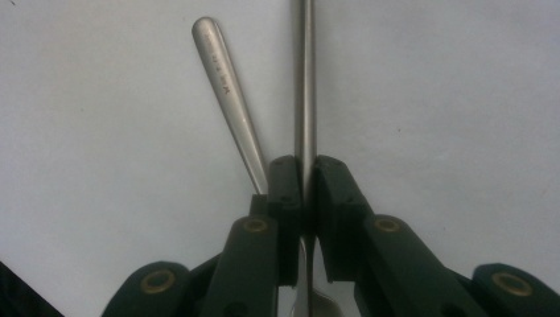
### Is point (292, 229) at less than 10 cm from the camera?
yep

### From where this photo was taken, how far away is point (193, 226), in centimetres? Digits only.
13.3

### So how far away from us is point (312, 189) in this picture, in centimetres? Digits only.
9.2

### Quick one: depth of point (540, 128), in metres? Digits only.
0.114

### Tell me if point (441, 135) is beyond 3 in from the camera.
yep

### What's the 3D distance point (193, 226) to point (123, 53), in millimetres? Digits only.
90

